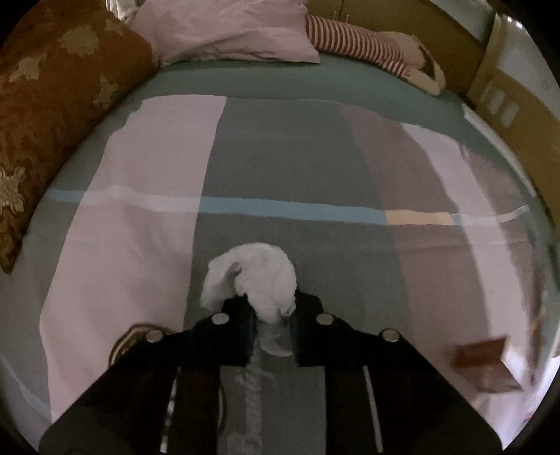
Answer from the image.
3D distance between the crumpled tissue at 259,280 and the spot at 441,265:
0.165 metres
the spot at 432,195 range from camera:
0.192 metres
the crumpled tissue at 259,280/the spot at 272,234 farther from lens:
The spot at 272,234
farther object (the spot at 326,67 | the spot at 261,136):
The spot at 326,67
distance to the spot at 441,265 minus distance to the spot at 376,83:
-0.250 metres
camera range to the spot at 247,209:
0.155 metres
